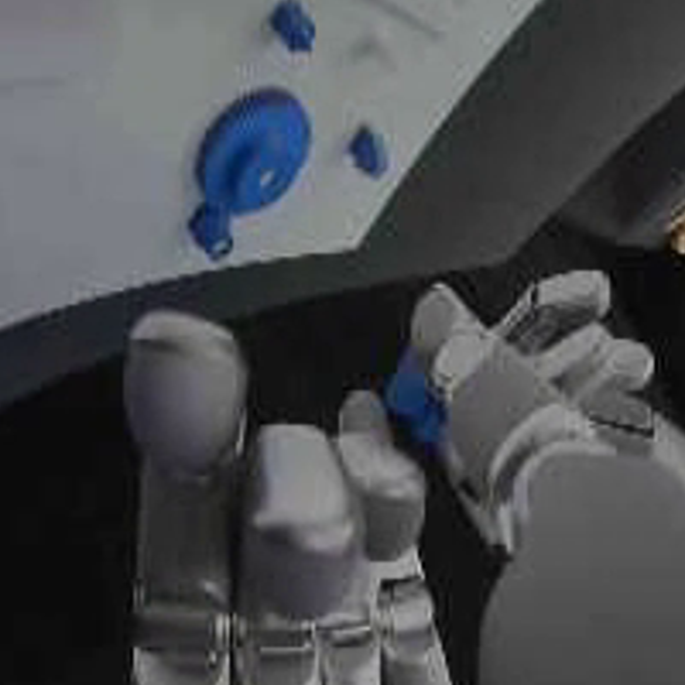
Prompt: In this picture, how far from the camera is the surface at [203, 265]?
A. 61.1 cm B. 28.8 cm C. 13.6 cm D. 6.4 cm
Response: B. 28.8 cm

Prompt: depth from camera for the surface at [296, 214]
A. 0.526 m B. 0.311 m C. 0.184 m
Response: B. 0.311 m

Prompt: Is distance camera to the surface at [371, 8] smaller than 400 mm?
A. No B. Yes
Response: B. Yes

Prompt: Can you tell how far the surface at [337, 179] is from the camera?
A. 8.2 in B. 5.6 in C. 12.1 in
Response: C. 12.1 in

